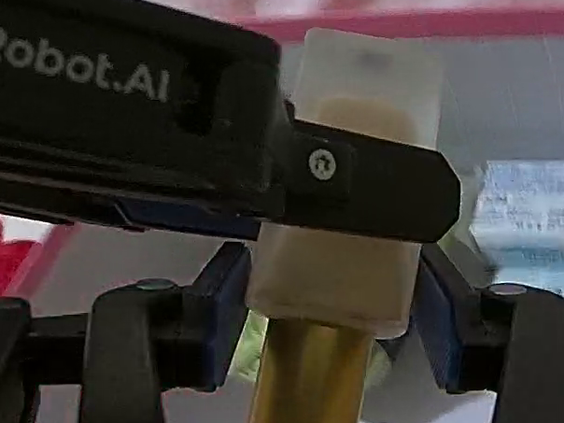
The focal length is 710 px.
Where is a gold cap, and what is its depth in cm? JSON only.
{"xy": [307, 381], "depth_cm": 12.0}
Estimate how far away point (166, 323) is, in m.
0.096
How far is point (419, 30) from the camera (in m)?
0.310
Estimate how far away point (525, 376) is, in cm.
7.4
